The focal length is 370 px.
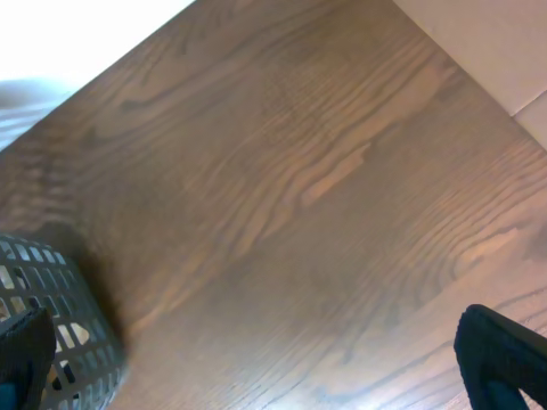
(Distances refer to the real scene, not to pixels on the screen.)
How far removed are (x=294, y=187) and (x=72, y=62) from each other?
0.356 m

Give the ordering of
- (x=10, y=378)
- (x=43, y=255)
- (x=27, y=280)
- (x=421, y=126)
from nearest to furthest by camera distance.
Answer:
(x=10, y=378)
(x=27, y=280)
(x=43, y=255)
(x=421, y=126)

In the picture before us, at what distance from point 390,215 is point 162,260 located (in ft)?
0.996

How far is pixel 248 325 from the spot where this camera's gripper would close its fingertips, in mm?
393

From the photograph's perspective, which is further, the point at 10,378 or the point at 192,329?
the point at 192,329

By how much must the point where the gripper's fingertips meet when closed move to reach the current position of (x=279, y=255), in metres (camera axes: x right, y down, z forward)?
(0.012, 0.031, 0.384)

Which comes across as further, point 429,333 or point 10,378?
point 429,333

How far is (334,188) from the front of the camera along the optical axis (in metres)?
0.485

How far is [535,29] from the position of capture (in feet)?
1.604

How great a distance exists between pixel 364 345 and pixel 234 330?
16.1 centimetres

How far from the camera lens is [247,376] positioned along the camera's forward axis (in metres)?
0.459

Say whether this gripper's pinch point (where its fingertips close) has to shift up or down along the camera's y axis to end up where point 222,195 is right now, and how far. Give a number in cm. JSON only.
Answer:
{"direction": "up", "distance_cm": 4.8}

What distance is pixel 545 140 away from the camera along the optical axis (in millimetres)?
466

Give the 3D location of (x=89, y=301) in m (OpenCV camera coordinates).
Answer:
(-0.239, 0.125, 0.469)

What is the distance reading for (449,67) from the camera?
0.495m

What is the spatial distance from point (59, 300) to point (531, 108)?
613mm

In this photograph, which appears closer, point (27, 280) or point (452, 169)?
point (27, 280)

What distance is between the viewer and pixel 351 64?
1.672ft

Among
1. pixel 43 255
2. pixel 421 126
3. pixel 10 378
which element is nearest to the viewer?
pixel 10 378

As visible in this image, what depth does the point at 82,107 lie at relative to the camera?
543 millimetres

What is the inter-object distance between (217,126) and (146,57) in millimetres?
161

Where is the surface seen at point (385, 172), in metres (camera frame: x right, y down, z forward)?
(0.144, -0.042, 0.482)

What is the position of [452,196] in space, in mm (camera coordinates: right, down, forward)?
(223, -11, 468)

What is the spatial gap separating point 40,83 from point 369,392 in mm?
590

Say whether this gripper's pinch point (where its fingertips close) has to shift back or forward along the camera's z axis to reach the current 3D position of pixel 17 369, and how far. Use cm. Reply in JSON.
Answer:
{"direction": "back", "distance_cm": 2.9}

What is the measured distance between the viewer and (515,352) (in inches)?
3.07

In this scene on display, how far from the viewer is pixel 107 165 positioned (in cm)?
52.3
